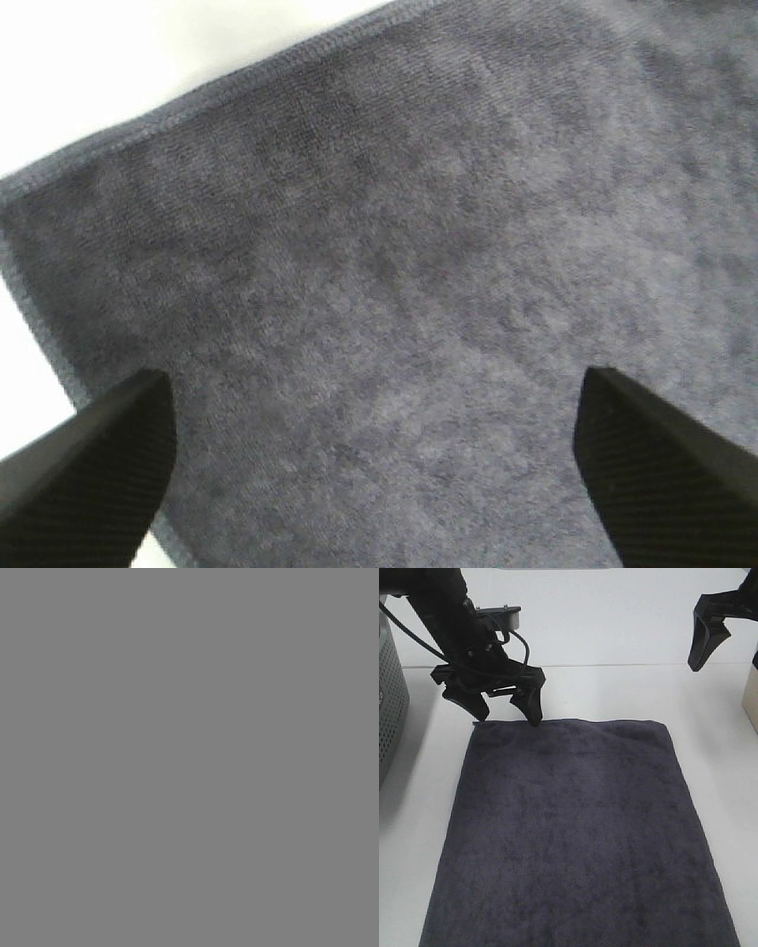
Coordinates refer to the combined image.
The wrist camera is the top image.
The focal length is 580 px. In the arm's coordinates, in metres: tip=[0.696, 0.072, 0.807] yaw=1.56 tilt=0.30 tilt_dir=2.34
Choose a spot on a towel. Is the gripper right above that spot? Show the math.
Towel: pixel (390, 261)
Going straight down, the gripper lands at: (322, 316)
Gap right in the image ≈ 0.024 m
Gap up in the image ≈ 0.018 m
Image right, in the arm's axes = (cos(yaw), sin(yaw)) = (cos(1.56), sin(1.56)) = (0.011, 1.000)
Image up, in the arm's axes = (-sin(yaw), cos(yaw)) = (-1.000, 0.011)
Move = gap right × image right + gap up × image up = 0.024 × (0.011, 1.000) + 0.018 × (-1.000, 0.011) = (-0.018, 0.024) m
Goal = tip + move = (0.696, 0.072) + (-0.018, 0.024) = (0.678, 0.096) m
Length of the move = √((-0.018)² + 0.024²) = 0.030 m
Lined up (within 0.02 m)? 0.030 ≥ 0.02, so no
